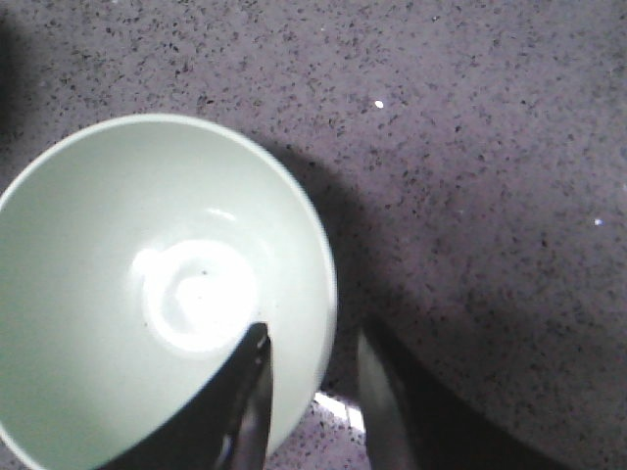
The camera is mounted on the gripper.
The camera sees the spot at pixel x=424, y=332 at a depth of 0.202 metres.
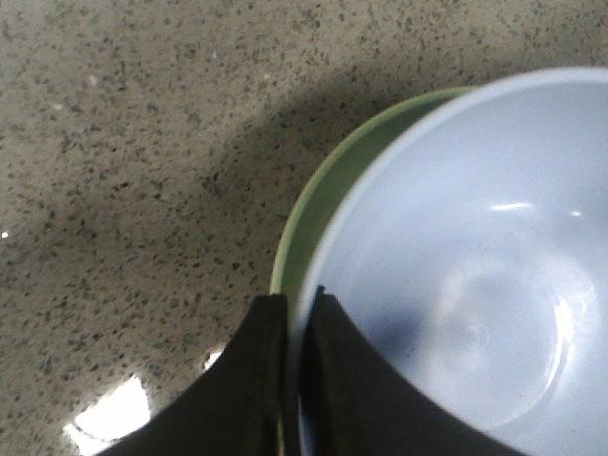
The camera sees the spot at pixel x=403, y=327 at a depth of 0.161 metres.
